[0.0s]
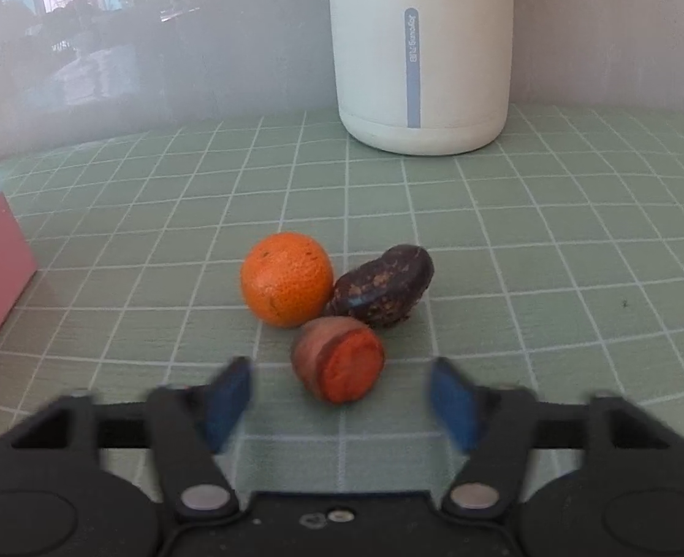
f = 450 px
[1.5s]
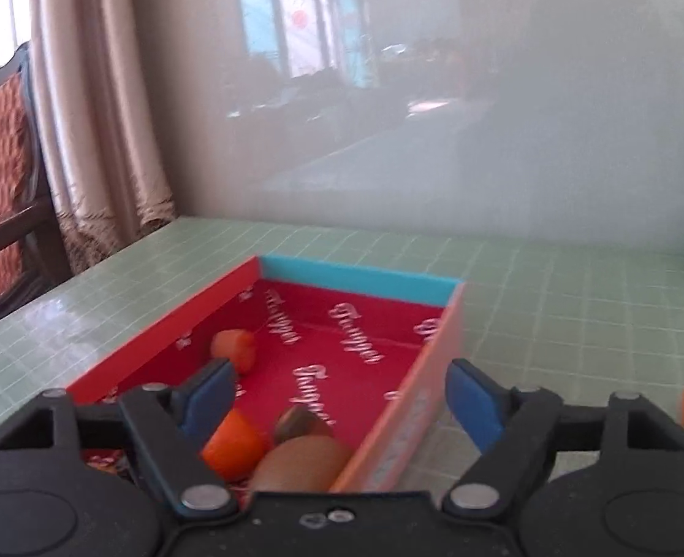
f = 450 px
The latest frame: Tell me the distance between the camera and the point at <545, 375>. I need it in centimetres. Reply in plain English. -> Maybe 27.4cm.
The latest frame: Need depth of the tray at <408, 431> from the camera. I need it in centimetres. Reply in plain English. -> Approximately 21.9cm.
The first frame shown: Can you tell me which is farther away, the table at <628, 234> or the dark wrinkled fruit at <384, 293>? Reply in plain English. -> It would be the table.
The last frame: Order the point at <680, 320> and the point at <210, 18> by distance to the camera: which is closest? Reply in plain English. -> The point at <680, 320> is closest.
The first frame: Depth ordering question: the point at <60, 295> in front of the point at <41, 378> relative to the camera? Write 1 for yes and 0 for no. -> 0
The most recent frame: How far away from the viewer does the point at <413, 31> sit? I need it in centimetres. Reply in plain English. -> About 44.6cm from the camera.
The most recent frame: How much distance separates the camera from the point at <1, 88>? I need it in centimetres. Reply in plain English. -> Its depth is about 75.1cm.
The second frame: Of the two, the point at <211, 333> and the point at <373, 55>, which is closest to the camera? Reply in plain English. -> Pretty sure it's the point at <211, 333>.
